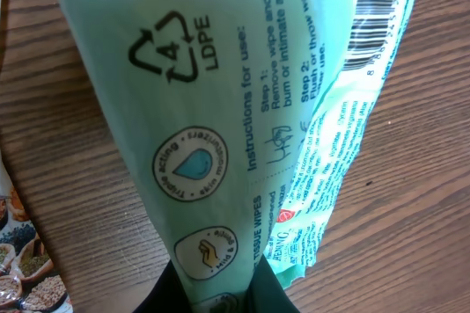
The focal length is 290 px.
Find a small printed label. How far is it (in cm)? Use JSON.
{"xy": [207, 250], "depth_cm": 6.3}
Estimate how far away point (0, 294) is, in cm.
11.2
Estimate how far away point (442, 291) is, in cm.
21.6
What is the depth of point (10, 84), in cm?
10.9
